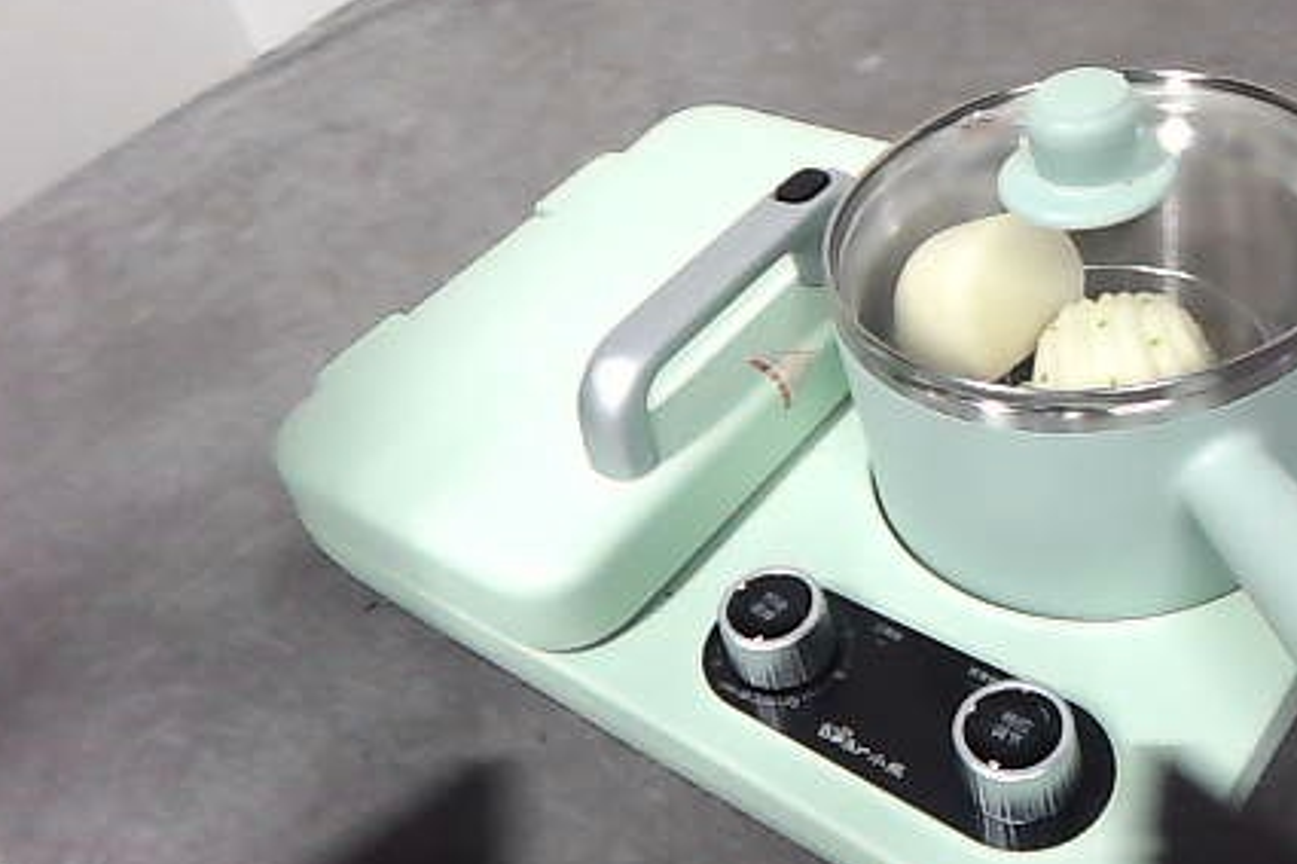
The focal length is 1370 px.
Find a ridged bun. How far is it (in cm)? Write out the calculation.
Position in the image: (1124, 337)
Opposite edges: (1035, 350), (1202, 331)
Size in the image = √((1202 − 1035)² + (350 − 331)²) = 168 px
Actual size ≈ 4.9 cm
Depth = focal length × actual size ÷ size in the image = 1370 × 4.9 ÷ 168 = 40.0 cm
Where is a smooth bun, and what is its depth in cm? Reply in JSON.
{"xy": [981, 294], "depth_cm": 43.6}
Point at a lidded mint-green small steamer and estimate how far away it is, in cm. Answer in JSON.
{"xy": [1097, 505], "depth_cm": 37.3}
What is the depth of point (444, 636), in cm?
53.5
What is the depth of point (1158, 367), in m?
0.394
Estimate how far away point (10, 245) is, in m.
0.828
